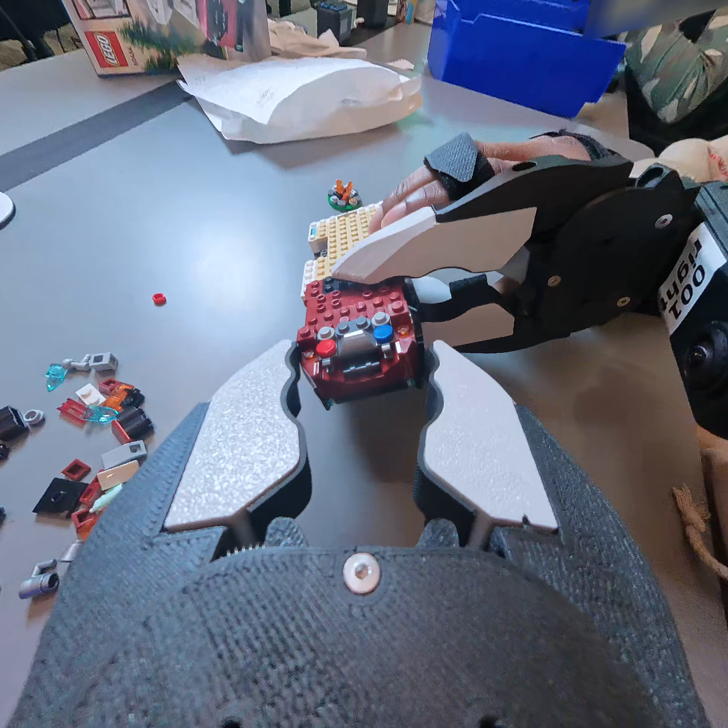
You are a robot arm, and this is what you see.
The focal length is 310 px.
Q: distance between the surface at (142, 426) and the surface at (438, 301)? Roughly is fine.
18 cm

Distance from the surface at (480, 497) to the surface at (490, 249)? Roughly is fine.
11 cm

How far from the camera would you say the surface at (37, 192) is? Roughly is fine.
26 cm

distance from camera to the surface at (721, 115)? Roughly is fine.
59 cm

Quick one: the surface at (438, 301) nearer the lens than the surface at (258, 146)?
yes

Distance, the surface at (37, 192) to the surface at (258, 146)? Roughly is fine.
20 cm

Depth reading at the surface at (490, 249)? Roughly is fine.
14 cm

